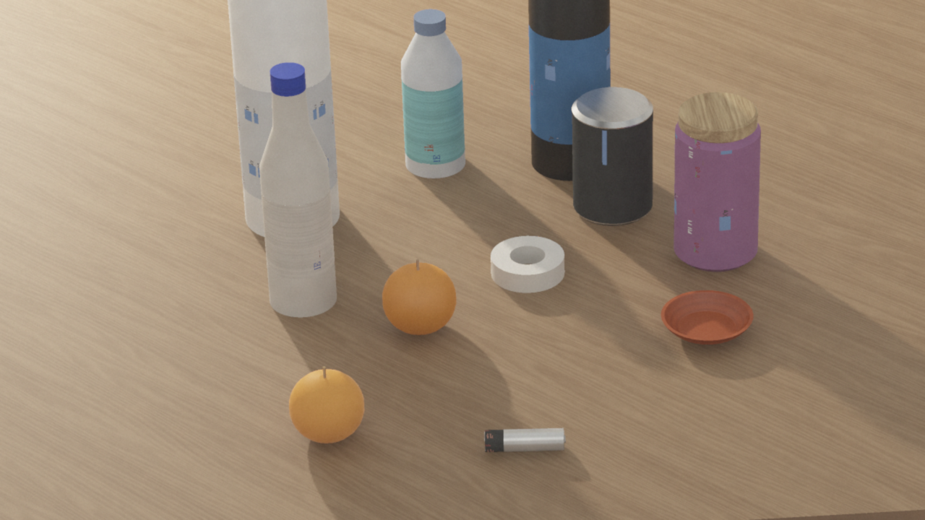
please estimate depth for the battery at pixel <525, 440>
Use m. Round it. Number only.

2.4

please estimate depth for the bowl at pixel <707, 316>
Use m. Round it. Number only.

2.6

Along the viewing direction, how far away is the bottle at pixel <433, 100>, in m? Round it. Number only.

2.8

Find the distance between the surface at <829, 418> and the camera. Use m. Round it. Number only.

2.4

